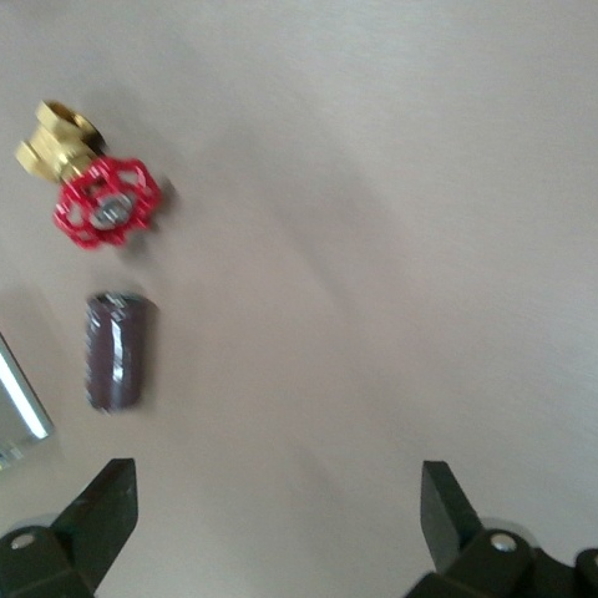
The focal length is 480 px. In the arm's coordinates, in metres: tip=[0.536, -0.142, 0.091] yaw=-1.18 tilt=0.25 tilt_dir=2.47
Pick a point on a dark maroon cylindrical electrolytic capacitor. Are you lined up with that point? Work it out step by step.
Dark maroon cylindrical electrolytic capacitor: at (116, 350)
Going straight down, the gripper lands at: (329, 383)
Offset right in the picture ≈ -0.113 m
Offset up in the picture ≈ 0.019 m
Picture right, in the arm's axes = (cos(yaw), sin(yaw)) = (cos(-1.18), sin(-1.18)) = (0.381, -0.925)
Picture up, in the arm's axes = (-sin(yaw), cos(yaw)) = (0.925, 0.381)
Move = offset right × picture right + offset up × picture up = -0.113 × (0.381, -0.925) + 0.019 × (0.925, 0.381) = (-0.025, 0.112) m
New position = tip + move = (0.536, -0.142) + (-0.025, 0.112) = (0.511, -0.030) m
Length of the move = √((-0.025)² + 0.112²) = 0.115 m
Lined up (within 0.02 m)? 0.115 ≥ 0.02, so no
